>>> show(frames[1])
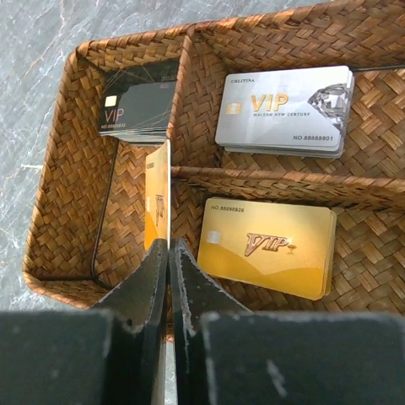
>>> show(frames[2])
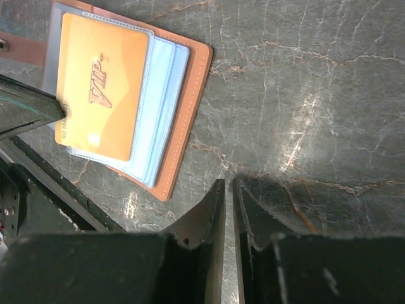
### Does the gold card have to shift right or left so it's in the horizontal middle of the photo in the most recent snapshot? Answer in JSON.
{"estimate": "right"}

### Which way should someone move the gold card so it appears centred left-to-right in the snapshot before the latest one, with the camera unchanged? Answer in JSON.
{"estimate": "left"}

